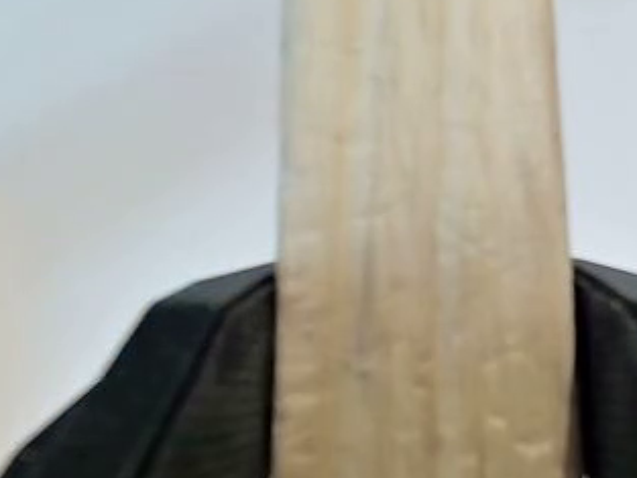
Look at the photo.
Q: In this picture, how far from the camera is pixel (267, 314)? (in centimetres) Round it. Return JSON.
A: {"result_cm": 8}
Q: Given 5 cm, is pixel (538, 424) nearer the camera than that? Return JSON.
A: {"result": false}
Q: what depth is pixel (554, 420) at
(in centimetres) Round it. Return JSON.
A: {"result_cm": 7}
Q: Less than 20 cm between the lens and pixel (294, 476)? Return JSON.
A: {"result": true}
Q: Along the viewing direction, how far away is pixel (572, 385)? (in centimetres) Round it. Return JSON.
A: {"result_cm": 8}
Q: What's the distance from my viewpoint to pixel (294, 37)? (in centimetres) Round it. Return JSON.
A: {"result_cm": 9}
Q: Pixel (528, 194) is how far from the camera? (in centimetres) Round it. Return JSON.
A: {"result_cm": 8}
